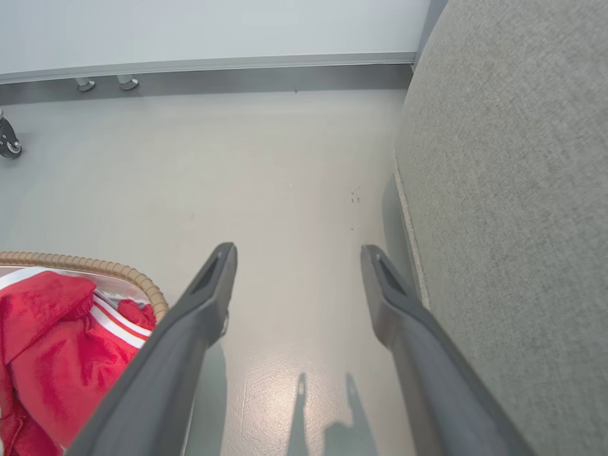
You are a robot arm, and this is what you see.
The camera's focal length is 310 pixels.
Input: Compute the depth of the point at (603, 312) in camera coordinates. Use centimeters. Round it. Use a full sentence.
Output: The distance from the camera to the point at (603, 312) comes out to 11 cm.
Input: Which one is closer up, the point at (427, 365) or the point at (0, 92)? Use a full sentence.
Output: Looking at the point at (427, 365) and the point at (0, 92), what sits nearer the lens is the point at (427, 365).
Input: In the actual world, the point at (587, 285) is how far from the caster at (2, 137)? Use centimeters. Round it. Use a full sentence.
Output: The 3D distance between the point at (587, 285) and the caster at (2, 137) comes to 74 cm.
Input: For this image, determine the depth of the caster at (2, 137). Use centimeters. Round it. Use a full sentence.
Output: The caster at (2, 137) has a depth from the camera of 48 cm.
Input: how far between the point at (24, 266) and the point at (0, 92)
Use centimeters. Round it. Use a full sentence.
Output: The 3D distance between the point at (24, 266) and the point at (0, 92) comes to 65 cm.
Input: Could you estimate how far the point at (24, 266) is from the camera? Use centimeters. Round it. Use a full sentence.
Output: The camera sees the point at (24, 266) at a depth of 26 cm.
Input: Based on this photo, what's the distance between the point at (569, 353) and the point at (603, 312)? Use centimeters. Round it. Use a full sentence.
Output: The 3D distance between the point at (569, 353) and the point at (603, 312) comes to 2 cm.
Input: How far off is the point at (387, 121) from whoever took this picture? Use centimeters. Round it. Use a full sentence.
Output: From the look of it, the point at (387, 121) is 54 cm from the camera.
